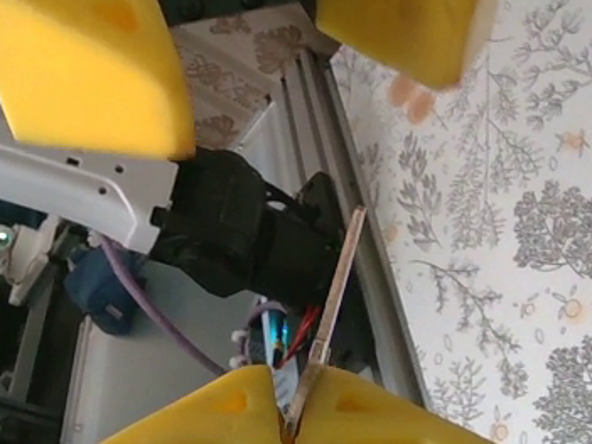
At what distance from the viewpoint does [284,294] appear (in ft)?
1.620

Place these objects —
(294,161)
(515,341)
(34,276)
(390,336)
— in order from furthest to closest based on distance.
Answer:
(34,276)
(294,161)
(390,336)
(515,341)

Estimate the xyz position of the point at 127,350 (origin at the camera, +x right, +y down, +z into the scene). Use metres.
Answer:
(-0.211, 0.158, 0.836)

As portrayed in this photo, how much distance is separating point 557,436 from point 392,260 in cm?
17.7

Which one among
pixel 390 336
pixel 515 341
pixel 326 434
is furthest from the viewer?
pixel 390 336

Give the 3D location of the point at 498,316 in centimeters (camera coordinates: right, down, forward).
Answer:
(11.2, 5.1, 37.3)

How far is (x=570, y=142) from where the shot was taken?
14.72 inches

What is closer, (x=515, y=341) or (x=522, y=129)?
(x=515, y=341)

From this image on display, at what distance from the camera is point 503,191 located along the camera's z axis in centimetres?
40.5

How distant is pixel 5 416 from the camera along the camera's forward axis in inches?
130.52

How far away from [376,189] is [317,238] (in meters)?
0.063

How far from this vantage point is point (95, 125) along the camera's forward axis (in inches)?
3.59

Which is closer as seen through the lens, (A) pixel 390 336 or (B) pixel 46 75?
(B) pixel 46 75

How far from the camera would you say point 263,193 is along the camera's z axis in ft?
1.586

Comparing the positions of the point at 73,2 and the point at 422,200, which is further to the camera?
the point at 422,200

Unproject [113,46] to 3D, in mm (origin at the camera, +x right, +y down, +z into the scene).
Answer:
(-23, -22, 81)

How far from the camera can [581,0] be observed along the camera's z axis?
0.407 metres

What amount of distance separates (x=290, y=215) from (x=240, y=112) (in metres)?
0.319

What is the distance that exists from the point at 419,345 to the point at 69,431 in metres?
0.641

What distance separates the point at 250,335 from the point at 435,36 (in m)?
0.503

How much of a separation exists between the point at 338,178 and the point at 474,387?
0.235 m

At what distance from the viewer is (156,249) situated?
17.77 inches

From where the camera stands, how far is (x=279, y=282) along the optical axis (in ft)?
1.592
